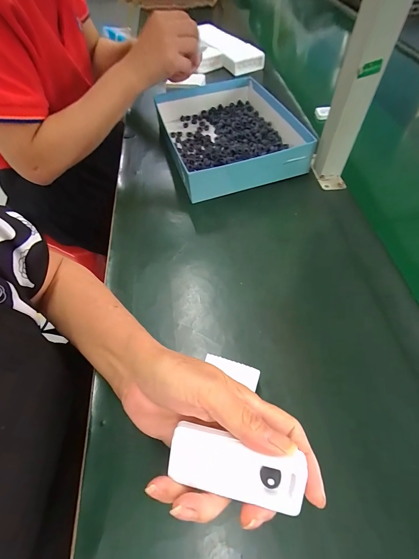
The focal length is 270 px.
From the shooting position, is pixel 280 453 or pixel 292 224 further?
pixel 292 224

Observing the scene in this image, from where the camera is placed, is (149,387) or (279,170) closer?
(149,387)

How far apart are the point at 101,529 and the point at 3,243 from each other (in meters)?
0.27

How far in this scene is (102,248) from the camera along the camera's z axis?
1.983 feet

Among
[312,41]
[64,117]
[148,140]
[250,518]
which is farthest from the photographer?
[312,41]

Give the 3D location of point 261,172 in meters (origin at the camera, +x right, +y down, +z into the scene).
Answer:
(0.085, -0.177, 0.445)

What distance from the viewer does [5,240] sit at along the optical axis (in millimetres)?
245

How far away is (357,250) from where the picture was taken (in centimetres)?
39.5

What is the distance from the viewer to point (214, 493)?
0.17 m

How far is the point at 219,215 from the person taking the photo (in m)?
0.44

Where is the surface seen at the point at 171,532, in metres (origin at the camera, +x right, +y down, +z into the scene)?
(-0.033, 0.218, 0.232)

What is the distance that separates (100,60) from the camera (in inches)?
24.17

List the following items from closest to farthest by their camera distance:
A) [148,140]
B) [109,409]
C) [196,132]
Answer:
[109,409]
[196,132]
[148,140]

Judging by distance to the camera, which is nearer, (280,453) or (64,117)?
(280,453)

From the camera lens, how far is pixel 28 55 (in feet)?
1.22

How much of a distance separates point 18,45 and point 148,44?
23.3 centimetres

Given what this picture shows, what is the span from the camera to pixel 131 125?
0.65 metres

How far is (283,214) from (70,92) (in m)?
0.41

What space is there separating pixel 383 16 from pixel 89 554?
586mm

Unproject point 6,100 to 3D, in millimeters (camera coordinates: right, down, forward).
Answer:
(-280, -247, 371)

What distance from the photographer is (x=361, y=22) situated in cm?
31.9

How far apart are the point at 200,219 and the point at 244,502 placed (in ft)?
1.19

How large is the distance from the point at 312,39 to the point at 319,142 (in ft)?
4.55
